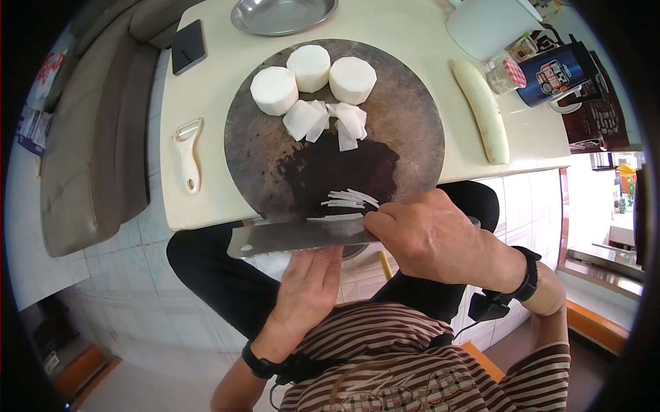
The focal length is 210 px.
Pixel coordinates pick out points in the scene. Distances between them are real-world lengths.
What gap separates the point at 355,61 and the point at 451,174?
0.795 ft

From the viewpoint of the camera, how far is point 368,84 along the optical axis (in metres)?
0.213

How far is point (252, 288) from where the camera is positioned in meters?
0.356

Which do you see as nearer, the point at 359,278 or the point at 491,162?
the point at 491,162

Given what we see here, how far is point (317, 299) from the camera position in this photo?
8.63 inches

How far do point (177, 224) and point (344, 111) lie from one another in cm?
31.4

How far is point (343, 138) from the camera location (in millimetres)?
257

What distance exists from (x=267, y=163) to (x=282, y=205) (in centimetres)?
5.8

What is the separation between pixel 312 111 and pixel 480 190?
1.054 feet

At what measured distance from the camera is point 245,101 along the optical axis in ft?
0.805

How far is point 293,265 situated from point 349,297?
25.35 inches

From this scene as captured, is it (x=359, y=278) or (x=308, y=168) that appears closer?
(x=308, y=168)

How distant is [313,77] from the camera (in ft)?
0.710

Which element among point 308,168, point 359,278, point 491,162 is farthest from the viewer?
point 359,278

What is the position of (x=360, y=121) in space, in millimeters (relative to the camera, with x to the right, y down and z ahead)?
(40, -121, 245)

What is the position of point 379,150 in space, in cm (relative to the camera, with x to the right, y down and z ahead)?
(6.7, -8.7, 26.2)

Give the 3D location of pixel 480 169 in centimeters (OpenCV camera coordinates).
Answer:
(28.9, -9.1, 31.9)

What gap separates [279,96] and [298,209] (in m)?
0.140

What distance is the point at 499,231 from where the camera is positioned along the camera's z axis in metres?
0.849

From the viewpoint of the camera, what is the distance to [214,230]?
0.327 metres

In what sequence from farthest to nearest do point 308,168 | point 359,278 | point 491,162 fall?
point 359,278
point 491,162
point 308,168

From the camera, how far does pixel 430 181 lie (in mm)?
269
